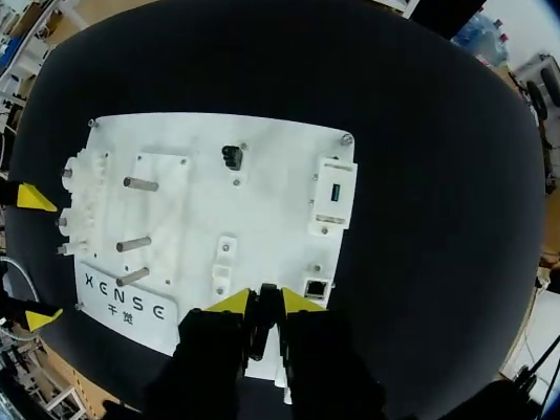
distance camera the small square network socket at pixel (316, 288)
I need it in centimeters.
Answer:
16.3 centimetres.
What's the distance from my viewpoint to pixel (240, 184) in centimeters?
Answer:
18.0 centimetres.
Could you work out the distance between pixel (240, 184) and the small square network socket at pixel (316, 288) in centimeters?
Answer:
10.3 centimetres.
